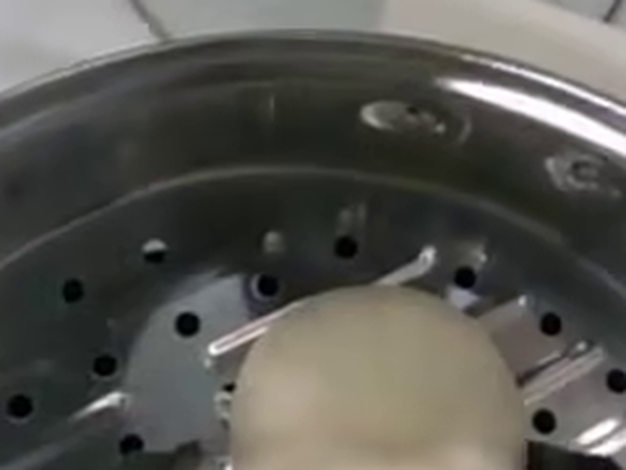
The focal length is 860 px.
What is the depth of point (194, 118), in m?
0.21
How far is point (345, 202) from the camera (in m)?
0.25
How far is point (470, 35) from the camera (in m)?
0.20
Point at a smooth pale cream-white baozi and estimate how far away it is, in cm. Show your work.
Pixel: (376, 413)
Edges: (230, 413), (525, 413)
Apparent size = 525 - 230 = 295 px
True size ~ 8.3 cm
Distance from the camera = focal length * true size / apparent size = 860 * 8.3 / 295 = 24.2 cm
